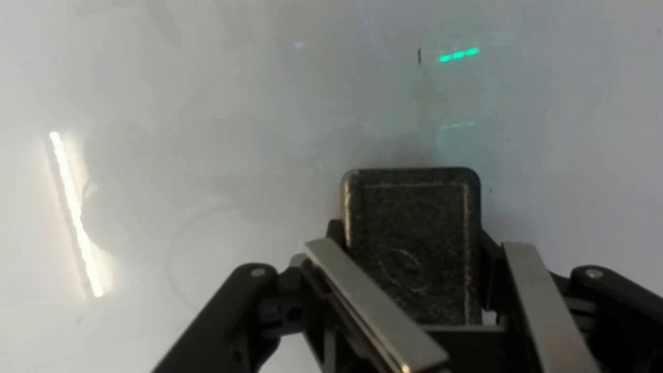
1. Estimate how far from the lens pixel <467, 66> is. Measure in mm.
178
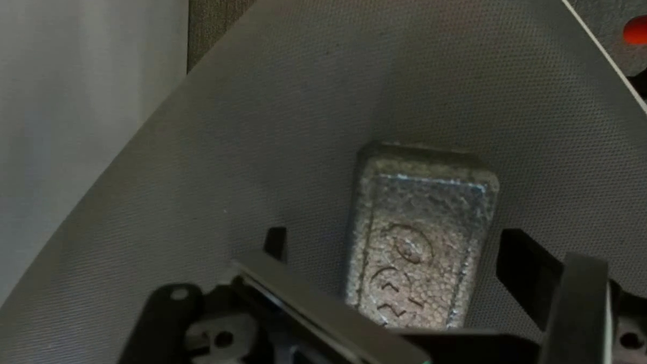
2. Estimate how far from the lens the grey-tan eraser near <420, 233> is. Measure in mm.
154
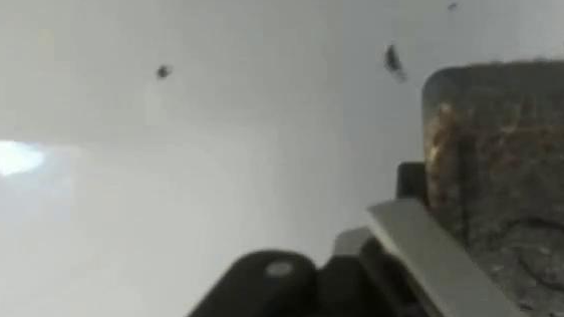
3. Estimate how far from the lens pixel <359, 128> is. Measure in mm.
211
